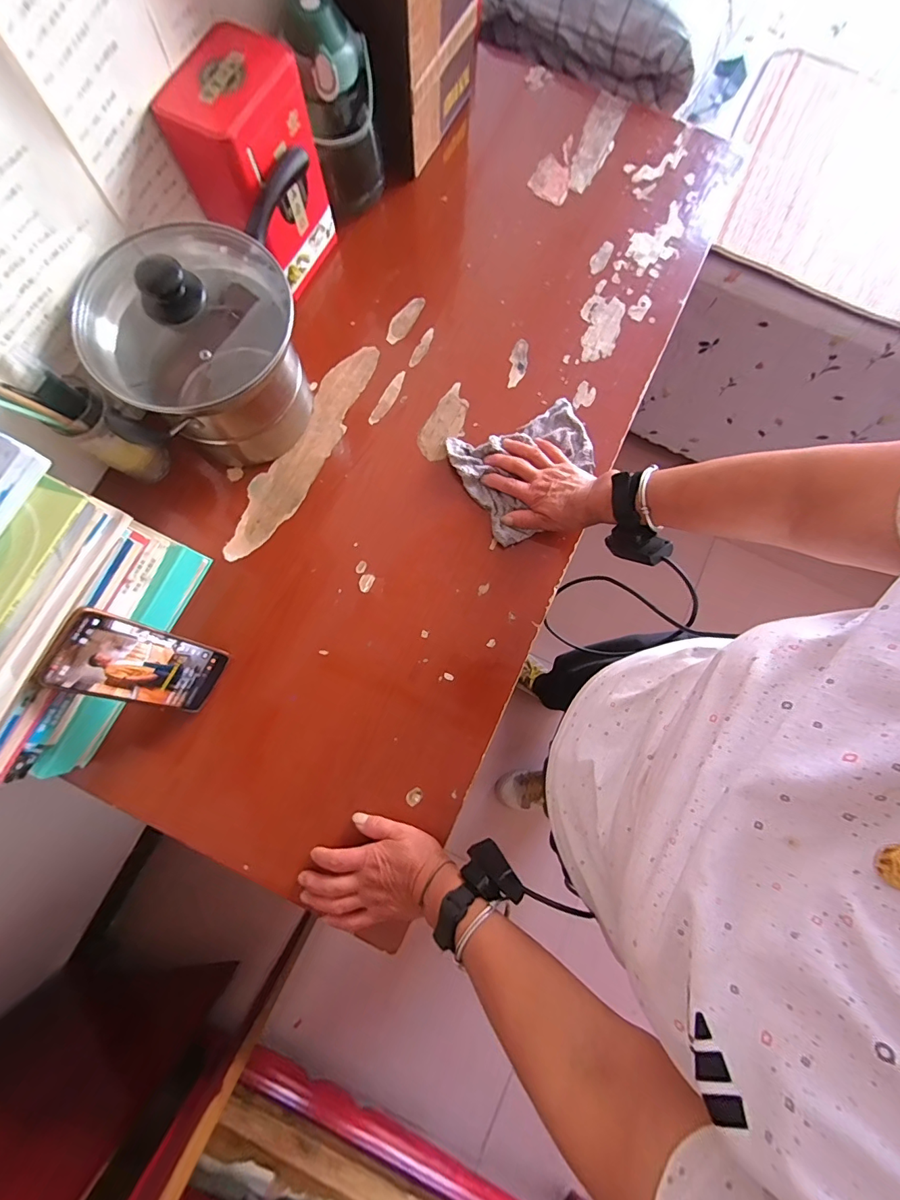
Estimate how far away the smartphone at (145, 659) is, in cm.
45.6
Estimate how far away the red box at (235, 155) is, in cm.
54.1
